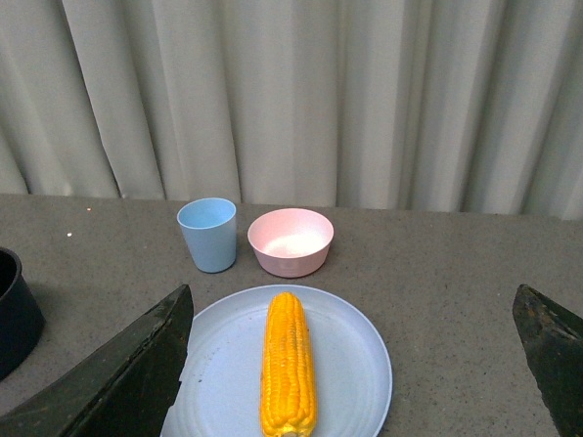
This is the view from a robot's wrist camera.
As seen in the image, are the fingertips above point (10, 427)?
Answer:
yes
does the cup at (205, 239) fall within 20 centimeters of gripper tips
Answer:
no
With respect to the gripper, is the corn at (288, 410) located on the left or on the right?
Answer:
left
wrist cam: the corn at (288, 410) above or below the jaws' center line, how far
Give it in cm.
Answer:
down by 23.1
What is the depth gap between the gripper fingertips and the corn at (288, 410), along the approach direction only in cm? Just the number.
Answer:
11.4
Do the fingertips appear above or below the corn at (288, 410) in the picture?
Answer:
above
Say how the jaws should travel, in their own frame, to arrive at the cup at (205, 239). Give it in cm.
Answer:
left by 14.9, down by 22.0, forward by 34.1
